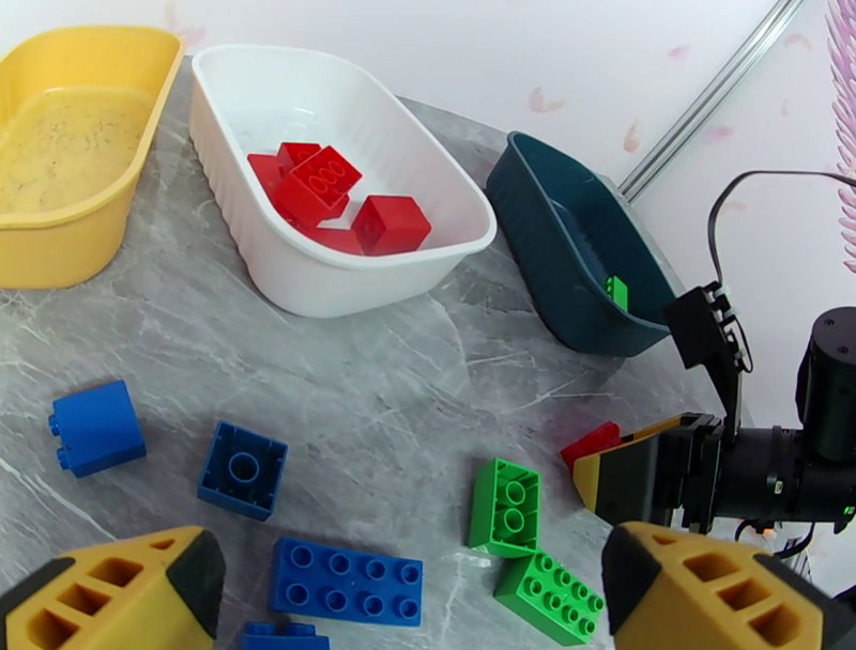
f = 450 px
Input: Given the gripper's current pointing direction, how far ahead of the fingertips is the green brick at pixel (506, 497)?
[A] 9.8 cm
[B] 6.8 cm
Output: A
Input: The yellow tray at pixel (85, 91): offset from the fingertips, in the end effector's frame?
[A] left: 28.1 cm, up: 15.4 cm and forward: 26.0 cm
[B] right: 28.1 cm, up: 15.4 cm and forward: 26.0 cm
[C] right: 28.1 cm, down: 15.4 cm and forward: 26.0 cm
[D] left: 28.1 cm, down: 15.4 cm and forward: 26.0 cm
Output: A
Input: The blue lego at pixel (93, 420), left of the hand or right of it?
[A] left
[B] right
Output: A
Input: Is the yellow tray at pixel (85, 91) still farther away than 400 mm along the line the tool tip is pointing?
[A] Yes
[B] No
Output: B
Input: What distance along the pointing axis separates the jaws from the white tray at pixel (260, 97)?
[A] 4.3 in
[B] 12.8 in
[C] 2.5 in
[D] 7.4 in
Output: B
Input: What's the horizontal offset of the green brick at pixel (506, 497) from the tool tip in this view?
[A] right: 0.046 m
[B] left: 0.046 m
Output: A
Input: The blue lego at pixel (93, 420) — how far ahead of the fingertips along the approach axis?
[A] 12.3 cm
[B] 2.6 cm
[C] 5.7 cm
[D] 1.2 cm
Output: C
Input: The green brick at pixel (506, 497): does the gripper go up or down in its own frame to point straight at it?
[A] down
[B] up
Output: A
